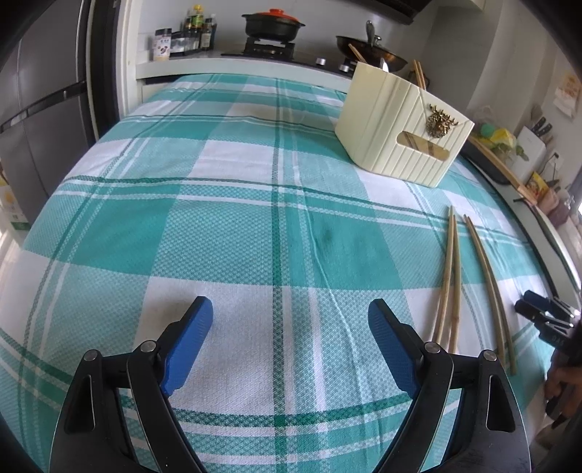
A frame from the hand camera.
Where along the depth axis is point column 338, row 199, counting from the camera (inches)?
Somewhere near 8.0 in.
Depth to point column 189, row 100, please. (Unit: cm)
Depth: 32.6 cm.
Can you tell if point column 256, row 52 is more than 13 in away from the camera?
Yes.
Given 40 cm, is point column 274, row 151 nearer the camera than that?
Yes.
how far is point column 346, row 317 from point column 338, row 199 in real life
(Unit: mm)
Best guess: 113 mm.
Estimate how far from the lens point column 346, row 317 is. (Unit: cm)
13.2 cm, roughly.
